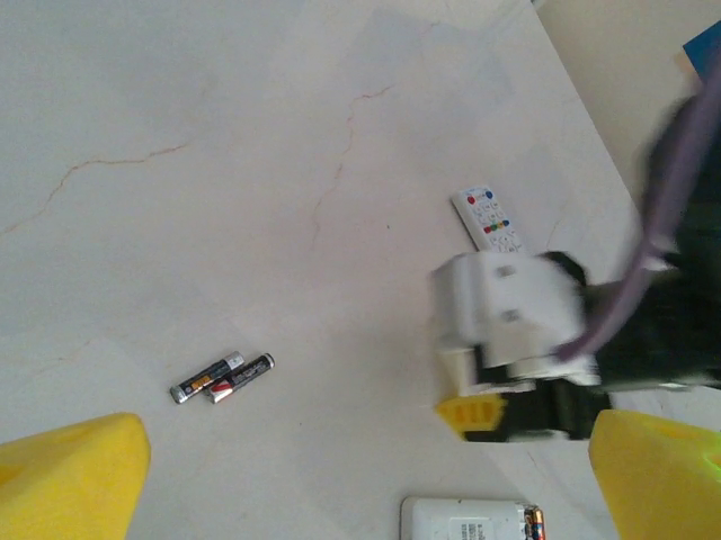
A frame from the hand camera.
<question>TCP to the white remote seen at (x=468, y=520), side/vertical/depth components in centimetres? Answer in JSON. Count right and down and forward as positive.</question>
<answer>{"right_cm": 6.9, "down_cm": 20.7, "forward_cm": 12.4}</answer>
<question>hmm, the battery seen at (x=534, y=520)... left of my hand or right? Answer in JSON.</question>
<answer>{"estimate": "right"}</answer>
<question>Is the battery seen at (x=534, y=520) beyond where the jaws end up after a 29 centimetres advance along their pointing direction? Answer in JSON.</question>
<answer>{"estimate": false}</answer>
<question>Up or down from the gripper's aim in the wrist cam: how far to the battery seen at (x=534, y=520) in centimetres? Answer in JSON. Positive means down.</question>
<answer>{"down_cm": 23.7}</answer>
